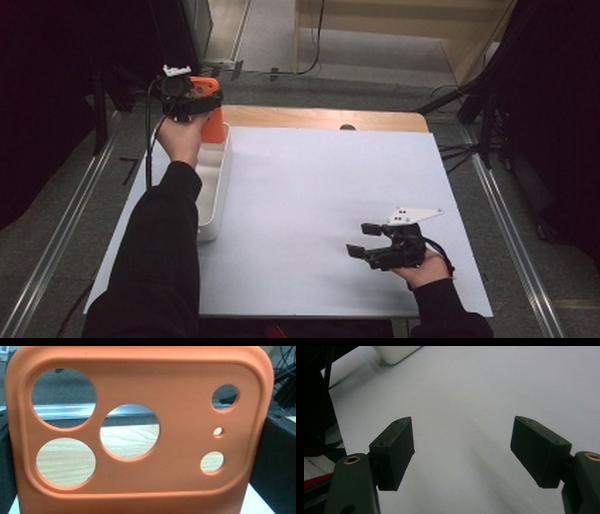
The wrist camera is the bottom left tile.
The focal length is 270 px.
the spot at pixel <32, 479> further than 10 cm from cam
no
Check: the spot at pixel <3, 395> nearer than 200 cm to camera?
yes
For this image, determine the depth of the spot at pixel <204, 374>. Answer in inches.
approx. 3.0 in
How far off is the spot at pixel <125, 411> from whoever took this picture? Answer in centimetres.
approx. 128.9 cm
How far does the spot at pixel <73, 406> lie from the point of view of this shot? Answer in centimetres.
approx. 123.6 cm
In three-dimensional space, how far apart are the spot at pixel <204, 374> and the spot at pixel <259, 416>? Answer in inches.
approx. 0.9 in
